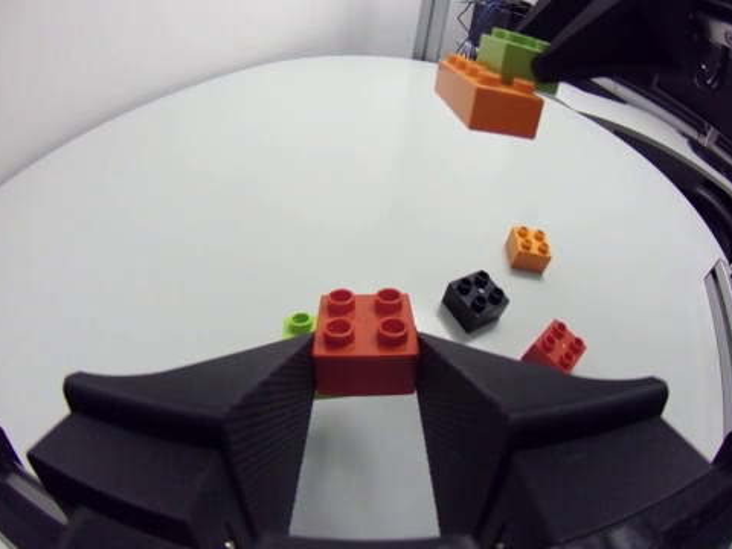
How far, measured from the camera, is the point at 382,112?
461 mm

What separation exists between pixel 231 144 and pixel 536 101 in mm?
343

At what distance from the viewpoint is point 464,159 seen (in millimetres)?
385

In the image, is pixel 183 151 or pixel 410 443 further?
pixel 183 151

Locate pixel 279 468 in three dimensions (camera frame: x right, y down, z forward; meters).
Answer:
(-0.019, 0.043, 0.066)

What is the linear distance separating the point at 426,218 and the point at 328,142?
163 millimetres

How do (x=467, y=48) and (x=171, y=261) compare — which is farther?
(x=467, y=48)

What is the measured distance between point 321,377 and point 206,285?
0.155 m

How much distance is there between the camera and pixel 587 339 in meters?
0.222

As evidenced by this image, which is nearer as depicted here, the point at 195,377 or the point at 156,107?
the point at 195,377

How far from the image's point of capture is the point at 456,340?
21.5 cm

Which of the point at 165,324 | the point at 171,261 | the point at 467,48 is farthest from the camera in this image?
the point at 467,48

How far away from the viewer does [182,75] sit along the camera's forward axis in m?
0.500

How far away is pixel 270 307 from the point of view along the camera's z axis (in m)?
0.218

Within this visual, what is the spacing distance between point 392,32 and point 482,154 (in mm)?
868

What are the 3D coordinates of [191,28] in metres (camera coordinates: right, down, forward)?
(-0.319, -0.438, 0.449)

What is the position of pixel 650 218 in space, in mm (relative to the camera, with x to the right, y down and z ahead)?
(404, -69, 364)

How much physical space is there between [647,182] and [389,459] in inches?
24.79

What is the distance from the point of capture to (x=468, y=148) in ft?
1.336

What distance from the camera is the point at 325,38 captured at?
752 millimetres

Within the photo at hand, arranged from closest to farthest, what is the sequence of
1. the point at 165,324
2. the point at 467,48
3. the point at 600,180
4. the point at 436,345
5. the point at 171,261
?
the point at 436,345 → the point at 165,324 → the point at 171,261 → the point at 600,180 → the point at 467,48

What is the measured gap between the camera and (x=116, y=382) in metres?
0.043

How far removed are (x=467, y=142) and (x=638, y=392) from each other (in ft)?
1.438
